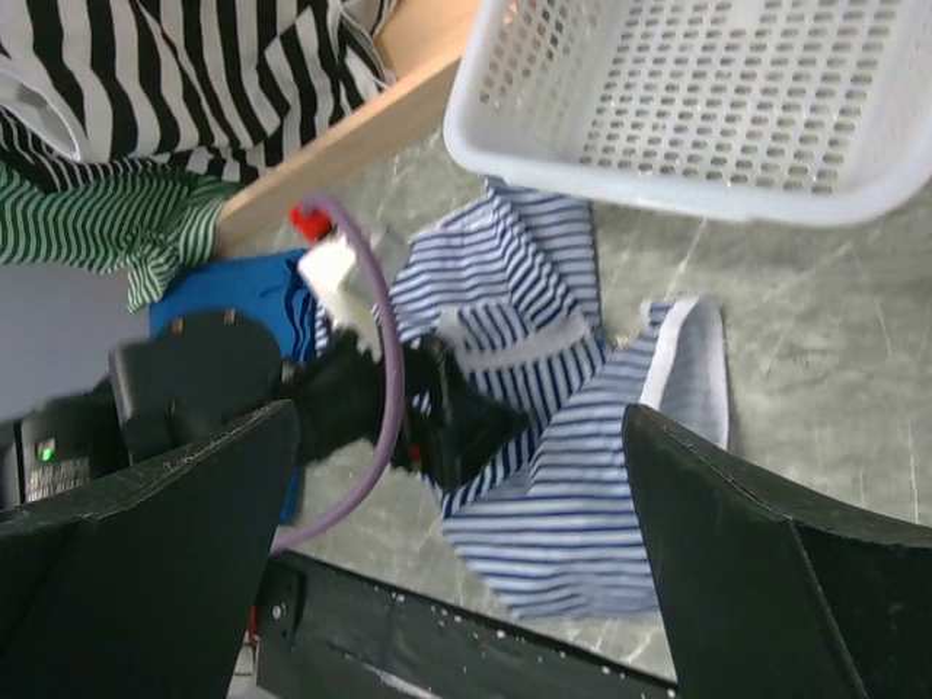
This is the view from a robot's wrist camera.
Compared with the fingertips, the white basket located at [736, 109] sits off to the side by 6.7 inches to the right.
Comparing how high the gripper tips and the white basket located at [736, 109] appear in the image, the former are lower.
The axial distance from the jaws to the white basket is 10.6 inches.
